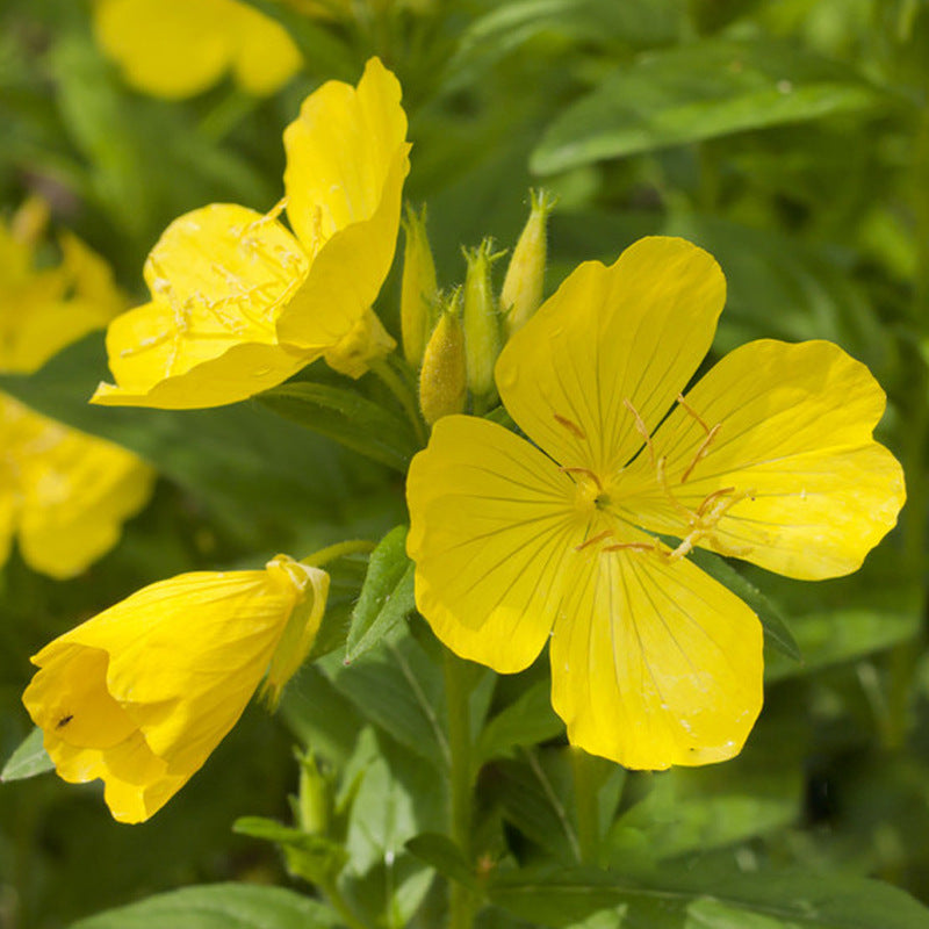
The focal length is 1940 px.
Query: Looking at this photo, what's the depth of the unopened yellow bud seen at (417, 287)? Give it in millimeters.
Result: 200 millimeters from the camera.
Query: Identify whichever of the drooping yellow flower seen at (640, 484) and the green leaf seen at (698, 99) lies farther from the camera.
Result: That's the green leaf.
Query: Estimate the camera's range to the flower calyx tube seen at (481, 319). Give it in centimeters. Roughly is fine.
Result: 19 centimeters or so.
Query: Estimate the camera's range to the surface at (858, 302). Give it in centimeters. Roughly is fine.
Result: Close to 28 centimeters.
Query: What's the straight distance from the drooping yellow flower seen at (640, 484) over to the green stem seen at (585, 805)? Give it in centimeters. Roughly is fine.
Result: Somewhere around 4 centimeters.
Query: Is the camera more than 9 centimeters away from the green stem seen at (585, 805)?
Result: yes
